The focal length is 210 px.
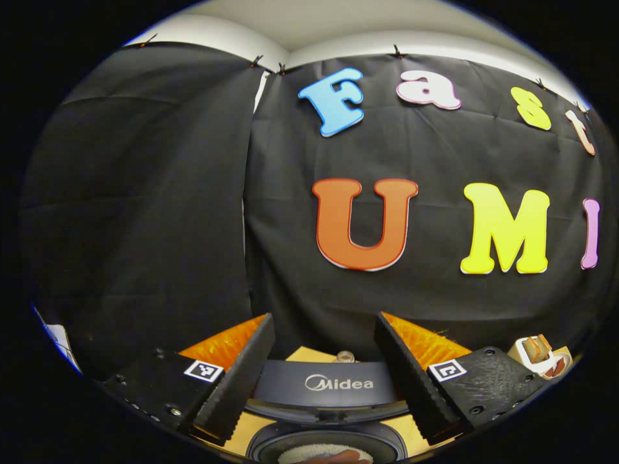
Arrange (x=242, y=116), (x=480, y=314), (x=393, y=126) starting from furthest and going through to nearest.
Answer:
(x=242, y=116) → (x=393, y=126) → (x=480, y=314)

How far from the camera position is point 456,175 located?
1.518 ft

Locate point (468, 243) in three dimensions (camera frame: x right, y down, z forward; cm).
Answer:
(44.1, 3.8, 44.7)

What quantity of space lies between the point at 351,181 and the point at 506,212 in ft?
1.649

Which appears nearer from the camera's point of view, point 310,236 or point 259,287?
point 310,236

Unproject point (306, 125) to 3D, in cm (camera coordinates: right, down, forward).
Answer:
(-2.1, -44.6, 66.4)

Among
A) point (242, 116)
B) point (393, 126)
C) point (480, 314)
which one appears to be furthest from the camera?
point (242, 116)

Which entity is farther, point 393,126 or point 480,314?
point 393,126

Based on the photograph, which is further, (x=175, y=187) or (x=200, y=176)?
(x=200, y=176)

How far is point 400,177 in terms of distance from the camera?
0.534m

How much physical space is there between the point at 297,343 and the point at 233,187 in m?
0.696

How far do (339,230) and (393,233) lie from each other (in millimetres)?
159

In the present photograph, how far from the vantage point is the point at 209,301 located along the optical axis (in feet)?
1.974

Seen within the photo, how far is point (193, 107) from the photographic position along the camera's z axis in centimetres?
49.6

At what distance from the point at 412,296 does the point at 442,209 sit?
297mm

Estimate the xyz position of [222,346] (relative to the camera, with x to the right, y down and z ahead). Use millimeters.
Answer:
(-55, 78, 99)

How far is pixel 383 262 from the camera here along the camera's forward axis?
547 mm

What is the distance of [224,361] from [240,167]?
2.326ft

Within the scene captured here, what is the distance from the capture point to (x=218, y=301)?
2.044ft

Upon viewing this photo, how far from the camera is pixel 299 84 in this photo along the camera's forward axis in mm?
670

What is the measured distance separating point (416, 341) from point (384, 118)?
0.700 metres

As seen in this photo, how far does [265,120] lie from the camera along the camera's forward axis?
2.283 ft

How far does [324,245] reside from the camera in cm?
61.9
